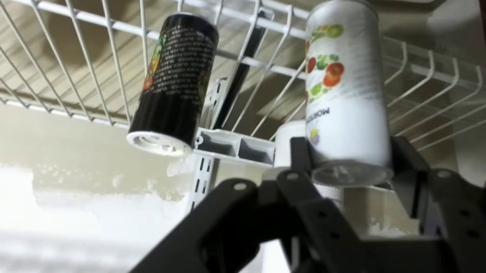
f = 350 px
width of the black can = 0.04 meters
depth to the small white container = 0.16 meters
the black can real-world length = 0.10 meters
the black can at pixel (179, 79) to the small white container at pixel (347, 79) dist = 0.11 meters
